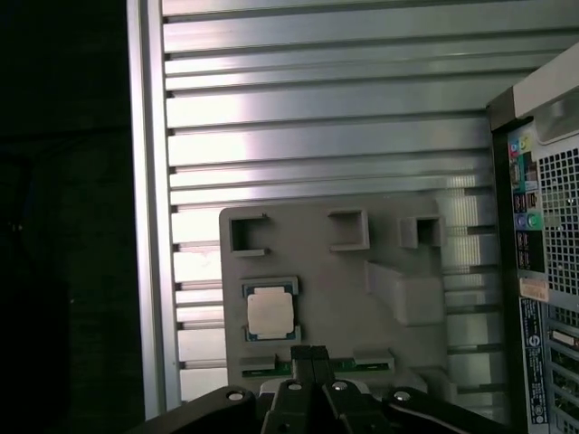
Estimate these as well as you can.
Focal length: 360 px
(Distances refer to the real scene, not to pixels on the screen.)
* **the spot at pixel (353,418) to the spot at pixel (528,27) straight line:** 0.44 m
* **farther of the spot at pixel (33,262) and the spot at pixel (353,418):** The spot at pixel (33,262)
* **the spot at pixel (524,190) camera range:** 0.33 m
